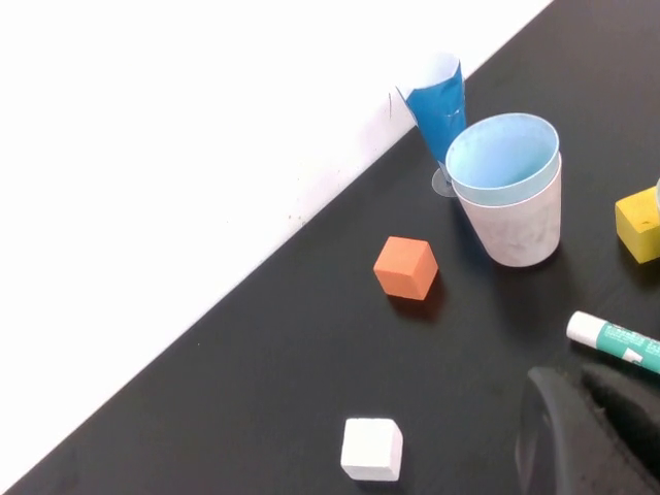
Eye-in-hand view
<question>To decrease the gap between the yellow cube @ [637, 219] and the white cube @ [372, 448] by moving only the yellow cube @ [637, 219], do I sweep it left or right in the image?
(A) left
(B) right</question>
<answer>A</answer>
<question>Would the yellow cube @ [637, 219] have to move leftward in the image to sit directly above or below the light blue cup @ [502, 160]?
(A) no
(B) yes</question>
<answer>B</answer>
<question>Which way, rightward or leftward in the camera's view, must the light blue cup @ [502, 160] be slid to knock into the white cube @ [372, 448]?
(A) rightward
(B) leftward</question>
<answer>B</answer>
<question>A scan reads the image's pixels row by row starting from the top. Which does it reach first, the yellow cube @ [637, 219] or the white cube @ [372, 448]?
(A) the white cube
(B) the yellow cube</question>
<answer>B</answer>
